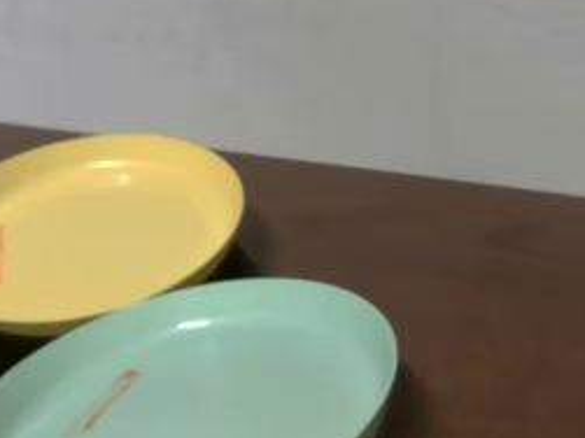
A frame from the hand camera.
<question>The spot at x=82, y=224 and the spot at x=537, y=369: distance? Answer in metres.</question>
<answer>~0.280 meters</answer>
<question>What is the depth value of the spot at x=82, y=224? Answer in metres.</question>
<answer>~0.478 meters</answer>
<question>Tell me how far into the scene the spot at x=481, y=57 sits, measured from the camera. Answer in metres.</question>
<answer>~0.531 meters</answer>
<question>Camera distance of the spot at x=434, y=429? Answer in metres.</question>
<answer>~0.341 meters</answer>
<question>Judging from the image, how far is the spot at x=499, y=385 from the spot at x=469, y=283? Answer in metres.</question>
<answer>~0.094 meters</answer>
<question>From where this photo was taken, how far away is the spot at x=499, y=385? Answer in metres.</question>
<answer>~0.369 meters</answer>
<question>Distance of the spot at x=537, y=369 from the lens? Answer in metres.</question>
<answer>~0.379 meters</answer>
